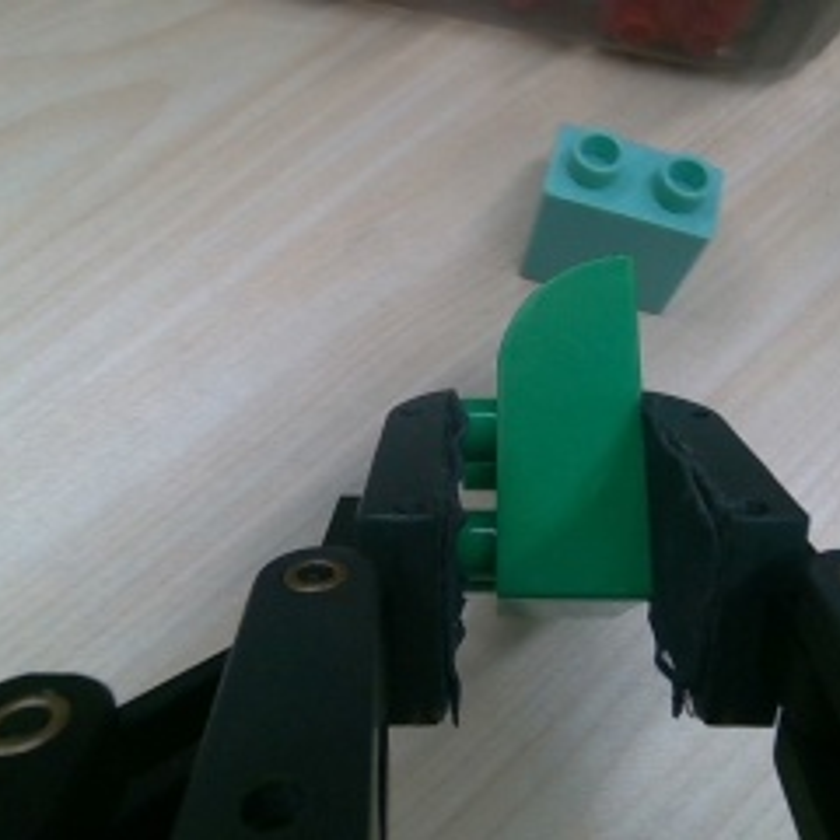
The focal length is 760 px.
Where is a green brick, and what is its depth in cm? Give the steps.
Location: (575, 449)
Opposite edges: (496, 433), (643, 428)
Apparent span = sqrt((643 - 496)^2 + (433 - 428)^2) = 147 px
Actual span ≈ 1.9 cm
Depth = focal length * actual span / apparent span = 760 * 1.9 / 147 = 9.8 cm
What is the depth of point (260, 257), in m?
0.158
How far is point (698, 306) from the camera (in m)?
0.164
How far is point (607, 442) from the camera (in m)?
0.097
